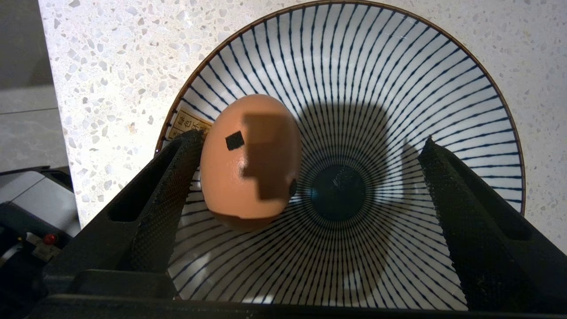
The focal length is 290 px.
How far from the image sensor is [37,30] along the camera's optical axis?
0.88m

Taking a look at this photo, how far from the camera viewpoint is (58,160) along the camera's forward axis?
902mm

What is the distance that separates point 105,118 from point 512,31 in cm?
24.3

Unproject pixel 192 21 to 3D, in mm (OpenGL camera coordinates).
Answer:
(-48, 71, -147)

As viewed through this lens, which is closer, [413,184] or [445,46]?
[445,46]

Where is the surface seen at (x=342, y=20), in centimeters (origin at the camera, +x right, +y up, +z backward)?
(2.5, 6.2, -12.5)

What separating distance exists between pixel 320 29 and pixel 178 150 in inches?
3.17

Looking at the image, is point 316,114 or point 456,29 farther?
point 456,29

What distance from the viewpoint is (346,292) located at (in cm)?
15.4

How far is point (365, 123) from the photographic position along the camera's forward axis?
0.502ft

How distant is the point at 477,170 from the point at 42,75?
1171 mm

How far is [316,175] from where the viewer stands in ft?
0.50

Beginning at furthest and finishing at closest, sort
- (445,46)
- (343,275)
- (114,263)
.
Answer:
1. (343,275)
2. (445,46)
3. (114,263)

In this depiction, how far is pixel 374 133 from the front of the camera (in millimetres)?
155

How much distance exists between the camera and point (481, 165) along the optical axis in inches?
5.85

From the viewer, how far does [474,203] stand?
0.283ft

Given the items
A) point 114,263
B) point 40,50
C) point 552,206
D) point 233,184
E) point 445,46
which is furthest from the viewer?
point 40,50

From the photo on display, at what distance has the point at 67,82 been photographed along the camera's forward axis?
0.14 m

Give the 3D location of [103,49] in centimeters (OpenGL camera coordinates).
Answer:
(-9.1, 5.5, -14.1)

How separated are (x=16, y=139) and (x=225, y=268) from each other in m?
1.10

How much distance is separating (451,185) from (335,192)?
0.215 ft

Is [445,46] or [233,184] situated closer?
[233,184]

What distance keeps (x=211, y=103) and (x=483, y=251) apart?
0.12 meters
